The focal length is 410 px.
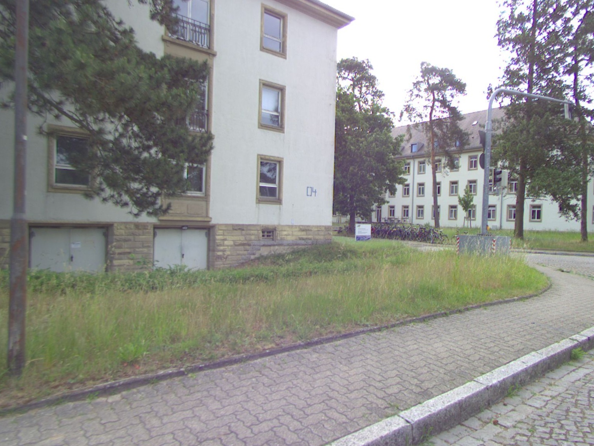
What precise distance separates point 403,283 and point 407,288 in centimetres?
67

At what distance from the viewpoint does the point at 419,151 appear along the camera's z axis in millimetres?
65217

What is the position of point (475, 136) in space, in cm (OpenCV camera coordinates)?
(2655, -1234, 5972)

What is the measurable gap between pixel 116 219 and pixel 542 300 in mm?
14219

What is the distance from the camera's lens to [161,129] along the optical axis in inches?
450

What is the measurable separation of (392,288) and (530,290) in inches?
132

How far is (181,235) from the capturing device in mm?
17708

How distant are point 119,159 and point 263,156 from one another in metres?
11.2

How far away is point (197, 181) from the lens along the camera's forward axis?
66.0 ft

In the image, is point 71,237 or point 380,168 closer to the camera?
point 71,237

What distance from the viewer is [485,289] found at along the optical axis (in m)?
7.60

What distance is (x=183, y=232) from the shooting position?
58.4ft

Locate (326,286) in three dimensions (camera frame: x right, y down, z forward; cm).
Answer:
(49, 102, 673)

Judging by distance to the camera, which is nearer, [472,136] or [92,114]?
[92,114]

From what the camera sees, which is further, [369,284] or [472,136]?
[472,136]

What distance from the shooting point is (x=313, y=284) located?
7.14 m

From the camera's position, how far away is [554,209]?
1940 inches

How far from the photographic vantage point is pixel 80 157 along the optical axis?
27.8 ft

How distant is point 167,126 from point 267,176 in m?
14.2

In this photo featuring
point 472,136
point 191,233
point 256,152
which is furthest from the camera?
point 472,136

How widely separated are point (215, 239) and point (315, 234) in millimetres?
5708

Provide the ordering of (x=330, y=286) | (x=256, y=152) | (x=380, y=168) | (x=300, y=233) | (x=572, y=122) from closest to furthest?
1. (x=330, y=286)
2. (x=256, y=152)
3. (x=300, y=233)
4. (x=572, y=122)
5. (x=380, y=168)

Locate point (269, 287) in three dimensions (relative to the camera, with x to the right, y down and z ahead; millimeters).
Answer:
(-459, 1055, 6965)
